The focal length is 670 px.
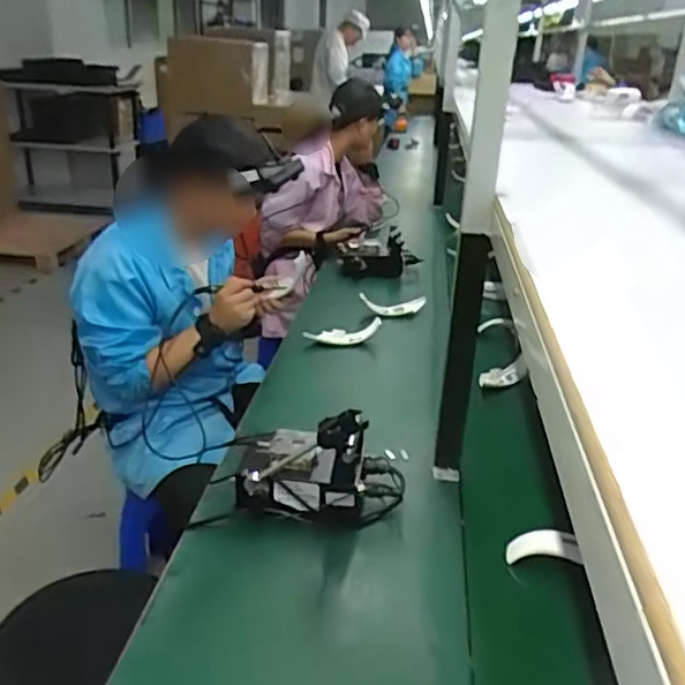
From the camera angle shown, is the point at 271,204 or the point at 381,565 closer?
the point at 381,565

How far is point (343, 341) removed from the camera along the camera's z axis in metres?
1.557

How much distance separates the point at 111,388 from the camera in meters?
1.372

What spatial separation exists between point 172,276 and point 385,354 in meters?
0.500

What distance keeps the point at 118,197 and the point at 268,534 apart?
1011mm

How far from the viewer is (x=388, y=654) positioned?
0.759m

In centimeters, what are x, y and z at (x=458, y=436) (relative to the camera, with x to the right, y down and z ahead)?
(19.1, 15.4, 110.0)

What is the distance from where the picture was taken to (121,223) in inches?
67.49

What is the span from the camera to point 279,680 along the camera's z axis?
72.4 cm

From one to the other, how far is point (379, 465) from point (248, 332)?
610 millimetres

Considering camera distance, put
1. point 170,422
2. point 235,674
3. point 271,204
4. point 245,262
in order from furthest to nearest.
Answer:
point 245,262 > point 271,204 > point 170,422 > point 235,674

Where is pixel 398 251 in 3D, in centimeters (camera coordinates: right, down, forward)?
(17.3, -28.0, 205.8)

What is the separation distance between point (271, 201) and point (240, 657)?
68.51 inches

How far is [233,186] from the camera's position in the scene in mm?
1316

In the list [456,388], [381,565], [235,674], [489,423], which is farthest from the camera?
[489,423]

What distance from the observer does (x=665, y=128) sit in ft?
6.180

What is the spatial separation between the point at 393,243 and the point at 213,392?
0.834 metres

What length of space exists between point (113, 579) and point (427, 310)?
39.54 inches

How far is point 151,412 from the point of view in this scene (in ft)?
4.778

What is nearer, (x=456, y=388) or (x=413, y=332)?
(x=456, y=388)

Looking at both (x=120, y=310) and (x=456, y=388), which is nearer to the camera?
(x=456, y=388)

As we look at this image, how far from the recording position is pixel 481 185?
2.999 ft

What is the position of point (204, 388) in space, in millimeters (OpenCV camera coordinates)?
(-307, 101, 1488)
